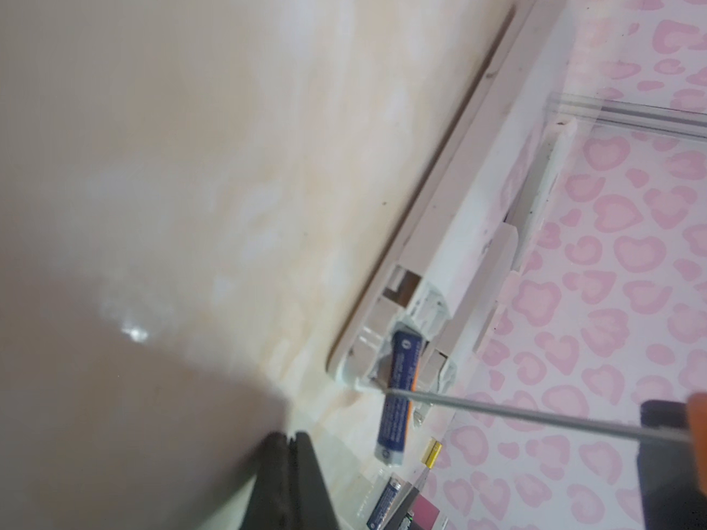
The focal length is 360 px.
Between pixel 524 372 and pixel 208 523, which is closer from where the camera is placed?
pixel 208 523

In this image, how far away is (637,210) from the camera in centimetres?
80.5

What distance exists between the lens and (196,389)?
0.059m

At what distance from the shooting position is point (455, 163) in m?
0.111

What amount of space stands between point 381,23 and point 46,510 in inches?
3.39

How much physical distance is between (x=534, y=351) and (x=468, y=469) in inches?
10.52

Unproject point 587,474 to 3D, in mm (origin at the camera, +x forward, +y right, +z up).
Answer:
(778, 415, -356)

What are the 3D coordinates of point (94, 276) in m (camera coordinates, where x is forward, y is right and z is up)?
(0.036, -0.029, -0.001)

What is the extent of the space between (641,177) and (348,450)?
87.5 centimetres

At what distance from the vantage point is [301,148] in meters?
0.059

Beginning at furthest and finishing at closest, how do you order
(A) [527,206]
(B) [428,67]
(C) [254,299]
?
(A) [527,206]
(B) [428,67]
(C) [254,299]

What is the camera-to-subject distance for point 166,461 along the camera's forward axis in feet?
0.197

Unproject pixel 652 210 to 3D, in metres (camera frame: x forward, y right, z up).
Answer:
(0.797, 0.546, 0.100)

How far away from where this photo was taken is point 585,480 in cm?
77.8

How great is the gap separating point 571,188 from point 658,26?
0.291 m

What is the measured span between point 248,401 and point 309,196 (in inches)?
1.68

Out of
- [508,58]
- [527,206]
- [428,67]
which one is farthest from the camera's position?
[527,206]

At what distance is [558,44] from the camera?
12.5 cm

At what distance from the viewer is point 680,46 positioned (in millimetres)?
638

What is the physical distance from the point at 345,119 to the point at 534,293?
861 mm

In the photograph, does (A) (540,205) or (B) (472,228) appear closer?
(B) (472,228)

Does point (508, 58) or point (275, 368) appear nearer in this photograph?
point (275, 368)

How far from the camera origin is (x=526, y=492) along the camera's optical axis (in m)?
0.802
